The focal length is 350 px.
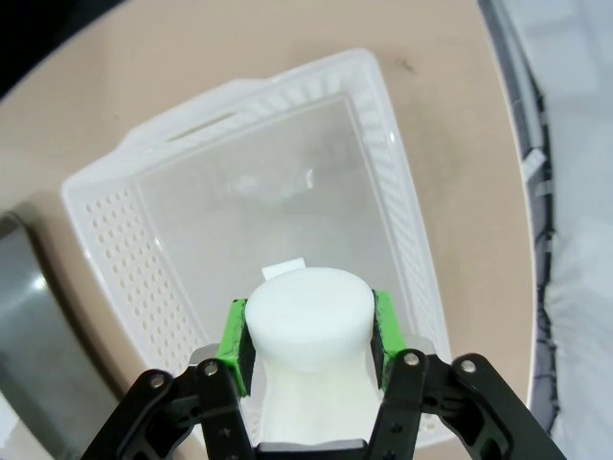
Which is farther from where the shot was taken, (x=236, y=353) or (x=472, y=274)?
(x=472, y=274)

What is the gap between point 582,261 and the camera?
0.849m

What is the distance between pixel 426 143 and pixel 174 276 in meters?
0.233

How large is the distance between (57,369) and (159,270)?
0.814 ft

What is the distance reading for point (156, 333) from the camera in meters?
0.244

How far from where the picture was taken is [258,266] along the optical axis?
27.9cm

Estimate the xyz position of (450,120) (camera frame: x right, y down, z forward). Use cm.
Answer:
(10.9, -8.9, 23.8)

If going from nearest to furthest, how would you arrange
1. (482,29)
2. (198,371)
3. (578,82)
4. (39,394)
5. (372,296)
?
(198,371) < (372,296) < (482,29) < (39,394) < (578,82)

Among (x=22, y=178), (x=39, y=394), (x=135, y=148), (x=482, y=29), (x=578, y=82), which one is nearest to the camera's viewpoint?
(x=135, y=148)

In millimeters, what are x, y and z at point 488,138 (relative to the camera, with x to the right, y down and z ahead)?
(143, -77, 239)

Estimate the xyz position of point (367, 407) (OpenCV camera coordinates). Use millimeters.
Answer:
(25, 71, 131)

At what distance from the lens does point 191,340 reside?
28.4 cm

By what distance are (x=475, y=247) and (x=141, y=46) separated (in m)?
0.321

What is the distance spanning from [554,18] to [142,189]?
38.53 inches

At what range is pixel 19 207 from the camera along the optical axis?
27.8 cm

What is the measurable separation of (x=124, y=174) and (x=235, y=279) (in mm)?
125

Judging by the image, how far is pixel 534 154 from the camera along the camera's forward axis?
0.891 meters

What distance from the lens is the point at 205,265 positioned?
0.923ft

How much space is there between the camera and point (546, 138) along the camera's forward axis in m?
0.872

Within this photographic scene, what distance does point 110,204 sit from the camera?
232 mm

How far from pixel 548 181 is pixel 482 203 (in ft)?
3.009

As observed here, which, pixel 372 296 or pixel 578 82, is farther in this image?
pixel 578 82

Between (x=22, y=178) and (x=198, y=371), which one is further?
(x=22, y=178)
